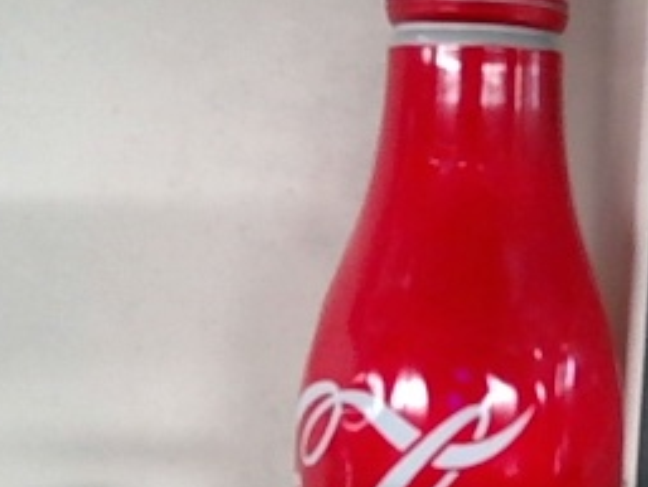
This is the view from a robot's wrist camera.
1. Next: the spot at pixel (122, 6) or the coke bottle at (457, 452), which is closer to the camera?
coke bottle at (457, 452)
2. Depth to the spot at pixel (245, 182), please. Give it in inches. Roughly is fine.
8
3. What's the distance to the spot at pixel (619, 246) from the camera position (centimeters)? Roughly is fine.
18
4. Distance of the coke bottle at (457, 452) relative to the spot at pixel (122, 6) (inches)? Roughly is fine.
4
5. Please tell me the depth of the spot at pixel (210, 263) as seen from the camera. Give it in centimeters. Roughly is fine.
20
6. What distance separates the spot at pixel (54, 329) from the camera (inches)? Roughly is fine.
8
